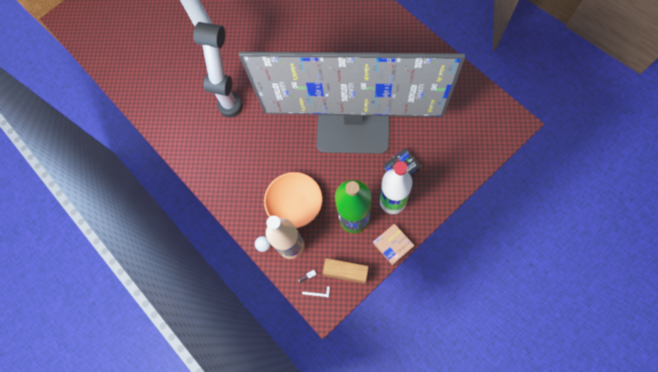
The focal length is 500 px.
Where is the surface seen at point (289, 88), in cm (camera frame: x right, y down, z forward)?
(-10.5, -25.5, 130.9)

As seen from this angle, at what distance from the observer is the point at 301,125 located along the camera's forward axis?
1.555 m

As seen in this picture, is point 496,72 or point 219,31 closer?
point 219,31

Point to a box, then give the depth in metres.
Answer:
(393, 244), 1.400 metres

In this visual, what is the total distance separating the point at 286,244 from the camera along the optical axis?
1252 millimetres

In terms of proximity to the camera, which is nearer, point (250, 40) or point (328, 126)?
point (328, 126)

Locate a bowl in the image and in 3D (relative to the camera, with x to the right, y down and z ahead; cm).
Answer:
(293, 198), at (-10.5, 3.8, 148.2)

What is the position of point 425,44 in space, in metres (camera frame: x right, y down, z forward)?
(0.311, -0.456, 1.611)

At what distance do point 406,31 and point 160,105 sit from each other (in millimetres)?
831

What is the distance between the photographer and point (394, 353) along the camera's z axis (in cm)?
223.7

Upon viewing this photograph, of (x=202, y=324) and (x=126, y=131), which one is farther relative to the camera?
(x=126, y=131)

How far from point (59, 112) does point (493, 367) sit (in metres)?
2.163

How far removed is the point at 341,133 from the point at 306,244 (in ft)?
1.163

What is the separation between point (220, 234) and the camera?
8.034 ft

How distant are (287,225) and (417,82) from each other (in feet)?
1.579

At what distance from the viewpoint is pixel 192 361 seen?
3.571 ft

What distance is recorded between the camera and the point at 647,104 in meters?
2.506

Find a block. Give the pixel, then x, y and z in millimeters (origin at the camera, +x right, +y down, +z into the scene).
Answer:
[345,270], at (45, 230, 1352)

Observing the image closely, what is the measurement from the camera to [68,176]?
140.0 centimetres

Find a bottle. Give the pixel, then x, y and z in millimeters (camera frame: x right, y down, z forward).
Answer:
(285, 237), at (-108, 127, 1232)

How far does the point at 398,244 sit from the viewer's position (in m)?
1.399
